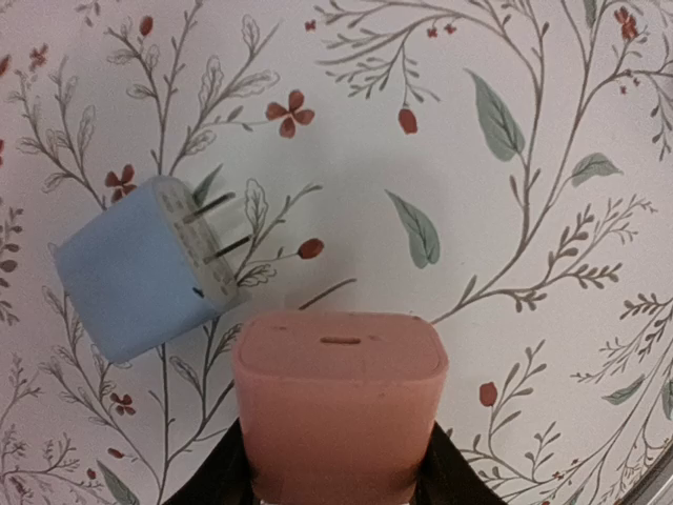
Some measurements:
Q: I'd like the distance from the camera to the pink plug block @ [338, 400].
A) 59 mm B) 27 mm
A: A) 59 mm
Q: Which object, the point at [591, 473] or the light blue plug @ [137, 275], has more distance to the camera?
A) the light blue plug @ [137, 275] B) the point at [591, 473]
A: B) the point at [591, 473]
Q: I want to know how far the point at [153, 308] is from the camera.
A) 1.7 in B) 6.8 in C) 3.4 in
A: C) 3.4 in
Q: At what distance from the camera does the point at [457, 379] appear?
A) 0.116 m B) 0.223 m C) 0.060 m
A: A) 0.116 m
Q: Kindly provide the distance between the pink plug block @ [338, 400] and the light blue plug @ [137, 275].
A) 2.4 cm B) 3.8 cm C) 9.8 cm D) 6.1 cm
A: D) 6.1 cm
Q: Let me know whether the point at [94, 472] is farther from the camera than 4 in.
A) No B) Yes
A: B) Yes
